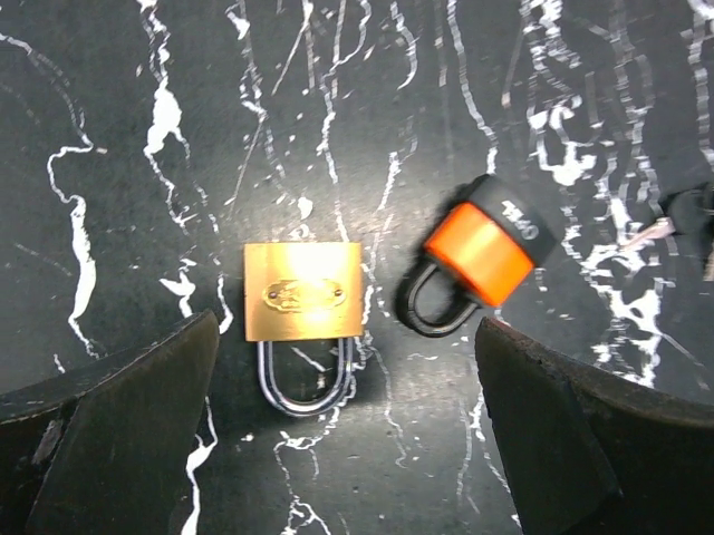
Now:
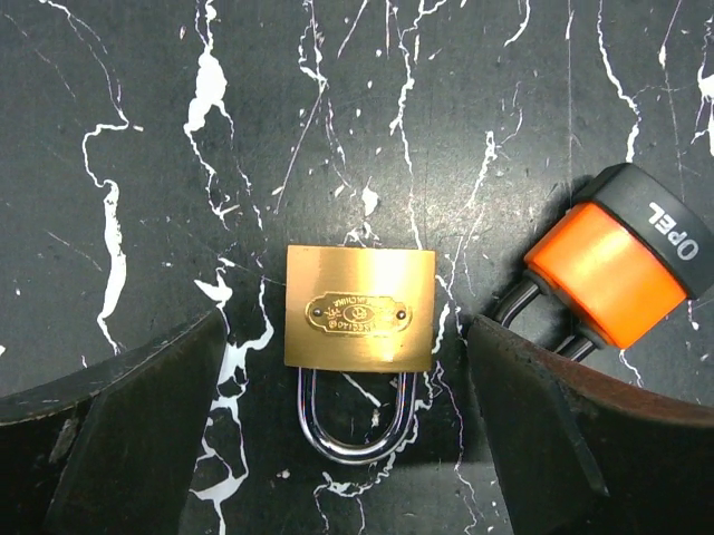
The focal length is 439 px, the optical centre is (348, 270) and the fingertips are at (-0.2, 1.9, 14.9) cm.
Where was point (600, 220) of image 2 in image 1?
[475, 215]
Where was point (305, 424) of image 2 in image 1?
[266, 389]
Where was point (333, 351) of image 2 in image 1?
[287, 325]
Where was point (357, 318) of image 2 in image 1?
[304, 297]
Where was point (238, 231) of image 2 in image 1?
[197, 235]
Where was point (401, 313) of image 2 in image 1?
[338, 291]
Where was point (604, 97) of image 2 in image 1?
[471, 128]
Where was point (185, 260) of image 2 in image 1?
[151, 262]
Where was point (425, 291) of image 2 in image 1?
[354, 275]
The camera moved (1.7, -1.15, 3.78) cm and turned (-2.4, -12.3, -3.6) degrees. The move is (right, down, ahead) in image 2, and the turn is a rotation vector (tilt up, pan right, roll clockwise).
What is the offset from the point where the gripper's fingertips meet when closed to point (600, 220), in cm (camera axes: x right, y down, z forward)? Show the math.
In image 1: (475, 215)
Lens distortion: small
Corrected for the turn = (475, 215) rotated by (2.4, 12.3, 3.6) degrees = (591, 202)
Disparity in y = 202 - 220 = -18 px
Pixels from centre = 202 - 270 = -68 px
Depth = (focal length · move down - pixels from centre · move ahead) / disparity = (439 · (-1.15) - (-68) · 3.78) / (-18) = (-504.85 - (-257.04)) / (-18) = -247.81 / (-18) = 13.8 cm
Right of the camera = (x - centre x) · depth / focal length = (600 - 348) · 13.8 / 439 = 7.9 cm
Down from the camera = (y - centre y) · depth / focal length = (220 - 270) · 13.8 / 439 = -1.6 cm
Offset = (right, down, depth) - fingertips = (7.9, -1.6, 13.8) - (-0.2, 1.9, 14.9) = (8.1, -3.5, -1.1) cm
Is that point where the fingertips would close? no
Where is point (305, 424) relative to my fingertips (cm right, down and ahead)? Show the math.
In image 1: (266, 389)
Lens distortion: small
Corrected for the turn = (266, 389) rotated by (2.4, 12.3, 3.6) degrees = (355, 365)
Disparity in y = 365 - 424 = -59 px
Pixels from centre = 365 - 270 = 95 px
Depth = (focal length · move down - pixels from centre · move ahead) / disparity = (439 · (-1.15) - 95 · 3.78) / (-59) = (-504.85 - 359.1) / (-59) = -863.95 / (-59) = 14.6 cm
Right of the camera = (x - centre x) · depth / focal length = (305 - 348) · 14.6 / 439 = -1.4 cm
Down from the camera = (y - centre y) · depth / focal length = (424 - 270) · 14.6 / 439 = 5.1 cm
Offset = (right, down, depth) - fingertips = (-1.4, 5.1, 14.6) - (-0.2, 1.9, 14.9) = (-1.2, 3.2, -0.3) cm
Is that point where the fingertips would close? no
